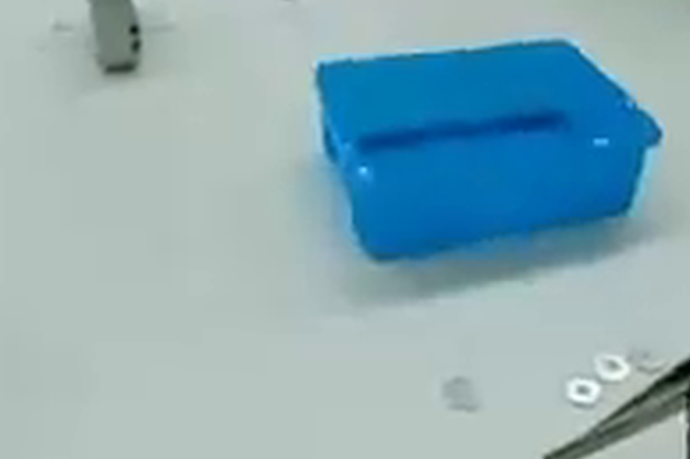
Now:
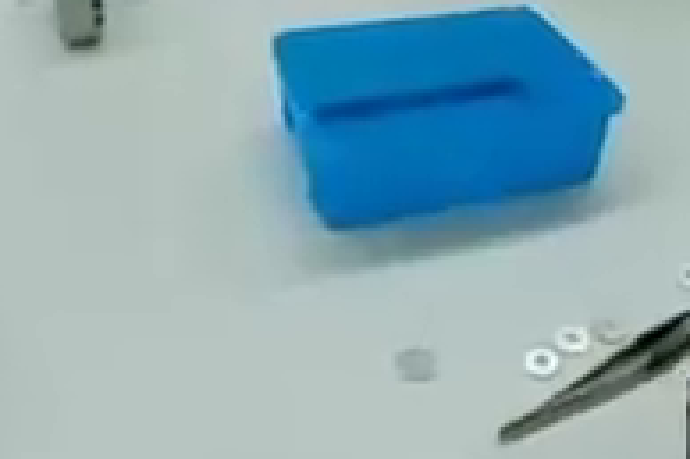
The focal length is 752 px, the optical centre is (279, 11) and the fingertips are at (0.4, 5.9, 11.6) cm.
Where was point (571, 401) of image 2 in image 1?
[613, 428]
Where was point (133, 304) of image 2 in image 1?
[174, 332]
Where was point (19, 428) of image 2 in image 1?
[52, 450]
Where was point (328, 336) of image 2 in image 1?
[364, 365]
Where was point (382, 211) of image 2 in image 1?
[426, 242]
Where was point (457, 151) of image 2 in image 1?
[498, 183]
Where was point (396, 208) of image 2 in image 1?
[440, 238]
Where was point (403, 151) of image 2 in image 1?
[444, 181]
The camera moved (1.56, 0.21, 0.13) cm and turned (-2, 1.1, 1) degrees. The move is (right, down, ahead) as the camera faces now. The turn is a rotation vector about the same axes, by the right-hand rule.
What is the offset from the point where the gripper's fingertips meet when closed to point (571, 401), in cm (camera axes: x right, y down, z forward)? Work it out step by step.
In image 1: (613, 428)
Lens distortion: too large to triangulate
Depth by eye ≈ 25.5 cm
Right of the camera ≈ 11.6 cm
Down from the camera ≈ 15.6 cm
Offset = (right, down, depth) - fingertips = (11.6, 15.6, 25.5) - (0.4, 5.9, 11.6) = (11.2, 9.7, 13.9) cm
Would closing now pinch that exact spot? no
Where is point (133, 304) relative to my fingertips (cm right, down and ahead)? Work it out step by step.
In image 1: (174, 332)
Lens distortion: too large to triangulate
Depth by eye ≈ 31.6 cm
Right of the camera ≈ -6.6 cm
Down from the camera ≈ 13.2 cm
Offset = (right, down, depth) - fingertips = (-6.6, 13.2, 31.6) - (0.4, 5.9, 11.6) = (-7.0, 7.3, 20.0) cm
Would closing now pinch that exact spot? no
